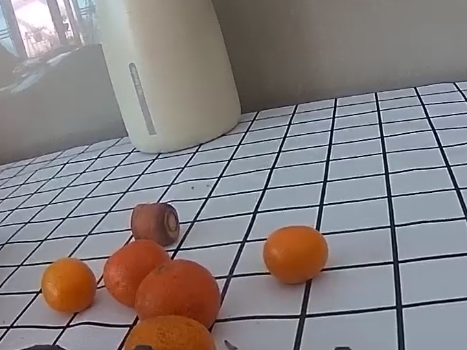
Query: Could you tell me the width of the small orange fruit located at 296,252? Report lengths in cm. Roughly is fine. Number only.
Result: 3
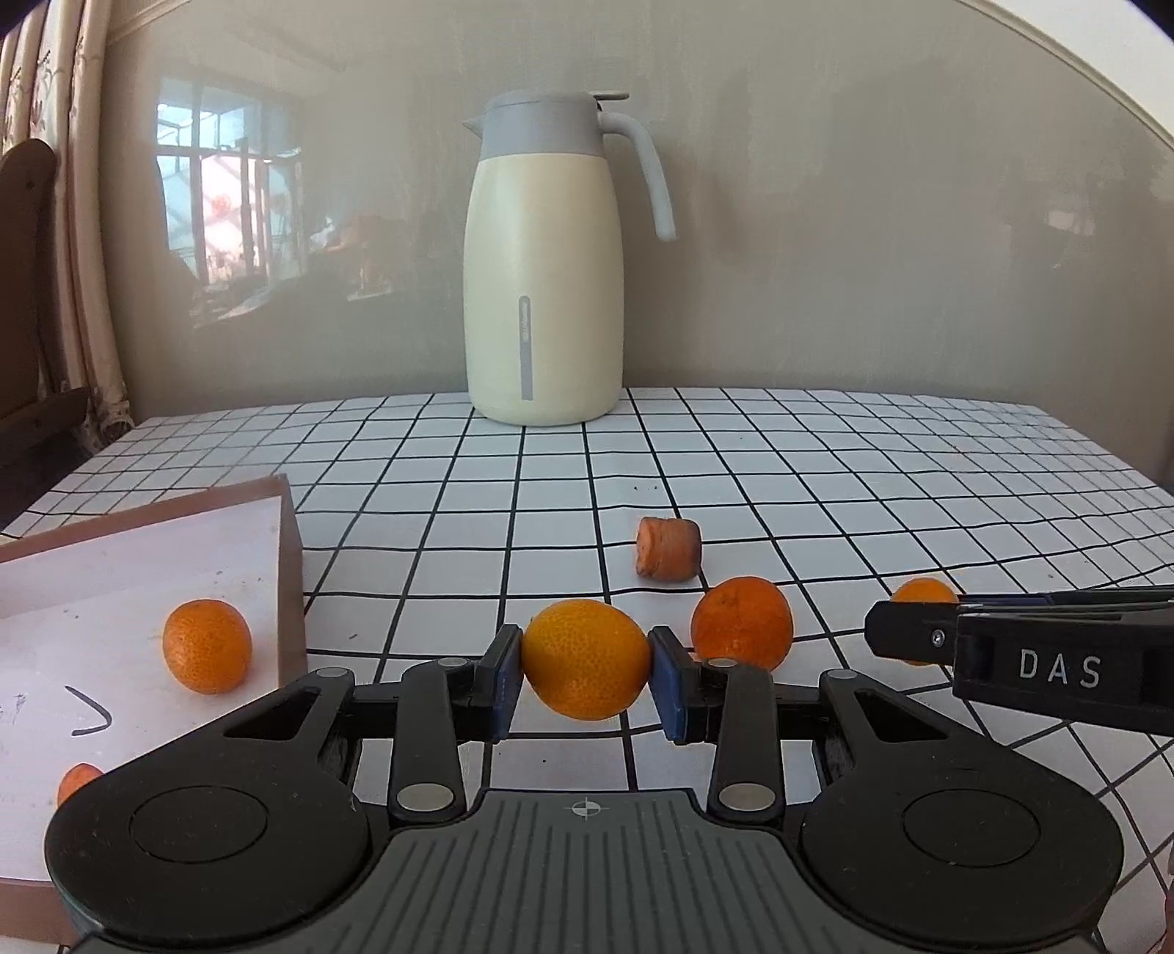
Query: Could you tell me the width of the orange located at 585,654? Report lengths in cm. Roughly is fine. Number only.
Result: 3
